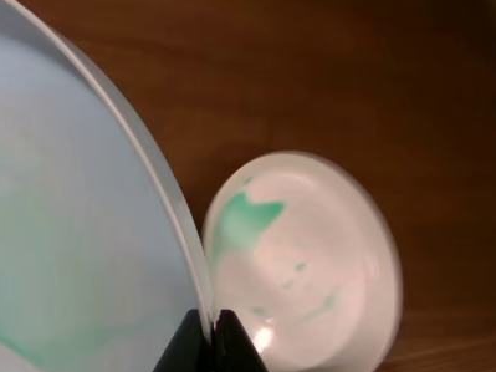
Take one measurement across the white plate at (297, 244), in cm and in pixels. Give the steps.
Actual size ~ 19.2 cm
Edges: (230, 180), (381, 360)
Size in pixels = sqrt((381 - 230)**2 + (360 - 180)**2) = 235 px
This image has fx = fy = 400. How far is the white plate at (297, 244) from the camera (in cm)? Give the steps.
Depth = focal length * actual size / size in pixels = 400 * 19.2 / 235 = 32.7 cm
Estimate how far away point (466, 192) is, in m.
0.460
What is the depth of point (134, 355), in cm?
11.5
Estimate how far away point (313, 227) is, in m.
0.351
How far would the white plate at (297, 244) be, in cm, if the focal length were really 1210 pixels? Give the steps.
Depth = focal length * actual size / size in pixels = 1210 * 19.2 / 235 = 98.9 cm
